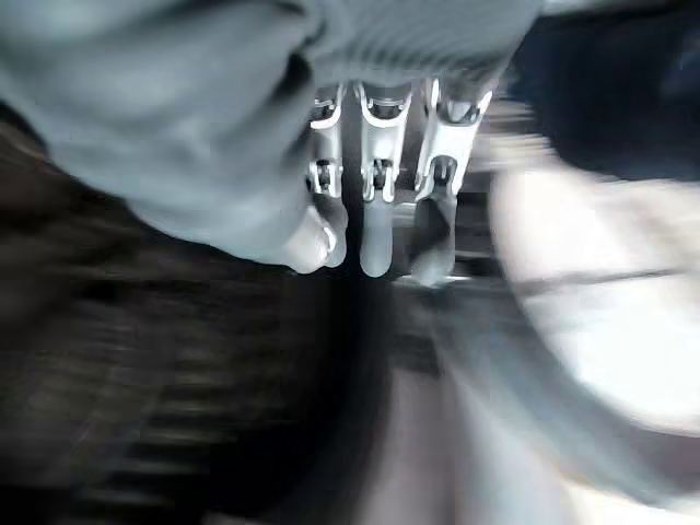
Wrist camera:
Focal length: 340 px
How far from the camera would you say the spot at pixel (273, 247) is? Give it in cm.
It's about 9.3cm away.

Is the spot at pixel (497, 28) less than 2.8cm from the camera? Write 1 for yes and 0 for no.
0

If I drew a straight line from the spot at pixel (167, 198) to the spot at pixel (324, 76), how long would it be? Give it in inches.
~1.5in

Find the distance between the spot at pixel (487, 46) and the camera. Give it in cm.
Approximately 6.5cm.

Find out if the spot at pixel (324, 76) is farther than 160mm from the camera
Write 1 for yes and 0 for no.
0

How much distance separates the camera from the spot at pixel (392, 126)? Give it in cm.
Depth: 10.5cm.

